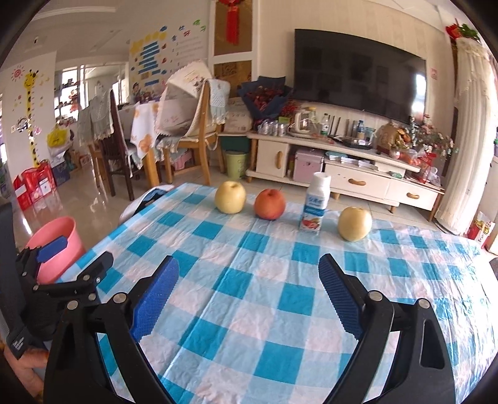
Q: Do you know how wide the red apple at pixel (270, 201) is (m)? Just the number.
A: 0.07
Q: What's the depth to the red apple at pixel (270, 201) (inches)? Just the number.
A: 17
